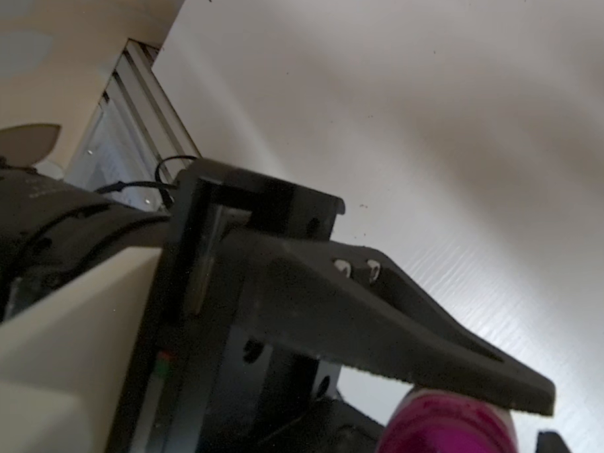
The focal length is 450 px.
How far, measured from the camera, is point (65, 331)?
0.312ft

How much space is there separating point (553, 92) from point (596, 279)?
0.335ft

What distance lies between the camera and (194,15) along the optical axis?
50.3cm

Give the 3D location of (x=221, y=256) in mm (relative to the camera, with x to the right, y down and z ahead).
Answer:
(-17, 6, 113)

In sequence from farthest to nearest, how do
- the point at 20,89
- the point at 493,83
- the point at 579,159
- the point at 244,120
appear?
the point at 20,89 > the point at 244,120 > the point at 493,83 > the point at 579,159

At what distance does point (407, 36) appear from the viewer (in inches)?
11.90

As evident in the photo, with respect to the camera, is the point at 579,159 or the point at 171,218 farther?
the point at 579,159

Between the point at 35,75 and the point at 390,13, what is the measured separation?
0.457 meters

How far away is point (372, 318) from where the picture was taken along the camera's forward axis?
0.102 meters

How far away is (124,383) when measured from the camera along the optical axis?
0.120 m

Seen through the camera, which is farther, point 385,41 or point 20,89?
point 20,89

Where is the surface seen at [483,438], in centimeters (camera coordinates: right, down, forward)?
(3.8, 4.1, 8.7)

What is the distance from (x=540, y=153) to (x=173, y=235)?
0.658 feet

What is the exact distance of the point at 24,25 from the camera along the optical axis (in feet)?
1.871

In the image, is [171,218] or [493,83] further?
[493,83]

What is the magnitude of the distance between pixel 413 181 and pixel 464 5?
113 millimetres

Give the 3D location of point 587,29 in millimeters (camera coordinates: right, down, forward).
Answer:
(157, -104, 212)

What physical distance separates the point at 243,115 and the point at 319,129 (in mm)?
96

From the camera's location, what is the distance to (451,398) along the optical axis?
9.5 centimetres

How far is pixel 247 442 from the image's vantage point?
129mm

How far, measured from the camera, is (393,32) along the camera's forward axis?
31.1 cm

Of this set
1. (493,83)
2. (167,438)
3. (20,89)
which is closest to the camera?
(167,438)

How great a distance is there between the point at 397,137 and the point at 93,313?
0.238m
